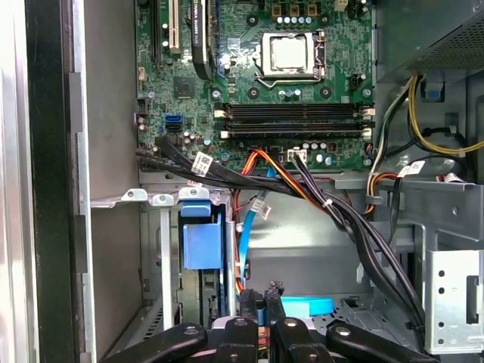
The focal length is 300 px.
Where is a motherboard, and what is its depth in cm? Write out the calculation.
Pixel: (240, 76)
Edges: (138, 85), (372, 85)
Apparent span = 372 - 138 = 234 px
True span ≈ 24.4 cm
Distance from the camera = focal length * true span / apparent span = 300 * 24.4 / 234 = 31.3 cm
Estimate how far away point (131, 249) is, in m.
0.294
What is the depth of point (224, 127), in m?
0.295
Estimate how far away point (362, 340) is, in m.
0.102
